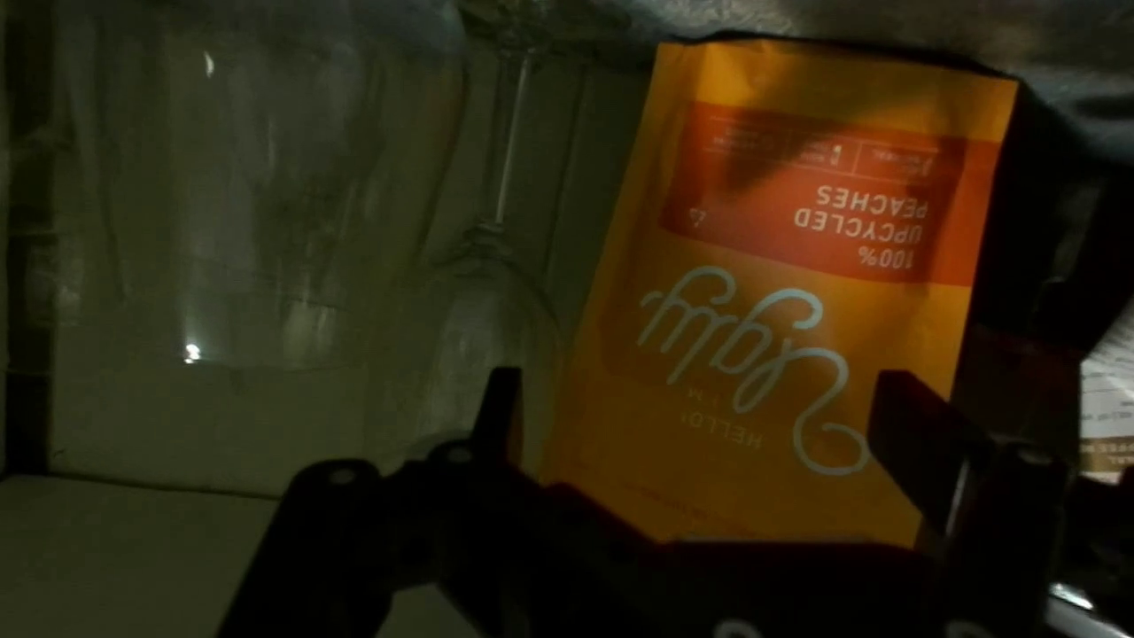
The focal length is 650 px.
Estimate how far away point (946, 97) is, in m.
0.182
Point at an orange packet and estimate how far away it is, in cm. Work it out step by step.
Pixel: (797, 239)
Edge pixels: (606, 239), (961, 348)
Apparent size = √((961 − 606)² + (348 − 239)²) = 371 px
Physical size ≈ 12.3 cm
Distance = focal length × physical size ÷ apparent size = 650 × 12.3 ÷ 371 = 21.5 cm
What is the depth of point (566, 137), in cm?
33.4
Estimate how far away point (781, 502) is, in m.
0.227
